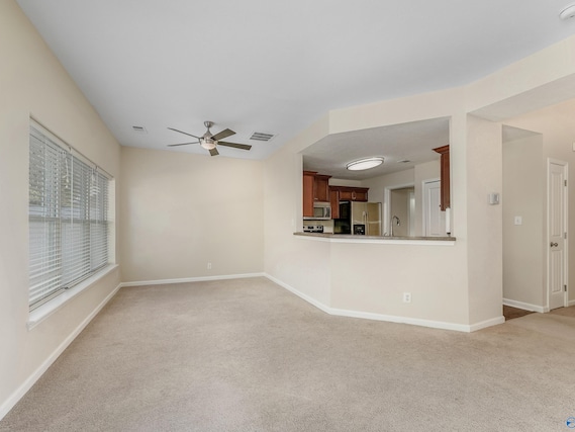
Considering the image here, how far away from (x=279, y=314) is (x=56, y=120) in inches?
128

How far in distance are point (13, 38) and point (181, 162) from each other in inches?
150

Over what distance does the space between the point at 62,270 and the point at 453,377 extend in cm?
374

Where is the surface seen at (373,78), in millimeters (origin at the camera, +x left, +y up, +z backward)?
(-902, 1447, -2878)

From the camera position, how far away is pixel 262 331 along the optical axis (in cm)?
310

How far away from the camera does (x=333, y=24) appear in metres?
2.11

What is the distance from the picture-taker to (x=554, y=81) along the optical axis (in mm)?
2382

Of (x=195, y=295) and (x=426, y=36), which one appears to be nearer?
(x=426, y=36)

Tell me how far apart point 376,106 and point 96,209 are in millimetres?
4244

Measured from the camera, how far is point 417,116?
3270 mm

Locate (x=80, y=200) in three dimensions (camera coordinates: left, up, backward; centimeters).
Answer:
(255, 19, -331)

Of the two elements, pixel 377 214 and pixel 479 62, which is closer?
pixel 479 62

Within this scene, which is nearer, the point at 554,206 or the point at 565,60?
the point at 565,60

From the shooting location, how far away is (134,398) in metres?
1.90

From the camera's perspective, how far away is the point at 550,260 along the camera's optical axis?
3.86m

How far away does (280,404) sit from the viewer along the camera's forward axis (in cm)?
185

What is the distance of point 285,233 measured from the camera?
17.0 feet

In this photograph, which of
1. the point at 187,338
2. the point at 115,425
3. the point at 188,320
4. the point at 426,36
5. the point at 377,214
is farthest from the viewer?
the point at 377,214

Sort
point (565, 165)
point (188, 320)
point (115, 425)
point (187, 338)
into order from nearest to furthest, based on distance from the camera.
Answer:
point (115, 425) < point (187, 338) < point (188, 320) < point (565, 165)

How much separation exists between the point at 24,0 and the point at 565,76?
4.19 meters

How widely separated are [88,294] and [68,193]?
4.23 feet

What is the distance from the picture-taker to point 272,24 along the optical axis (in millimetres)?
2100

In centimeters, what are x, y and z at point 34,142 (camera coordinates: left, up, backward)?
(214, 62, -227)
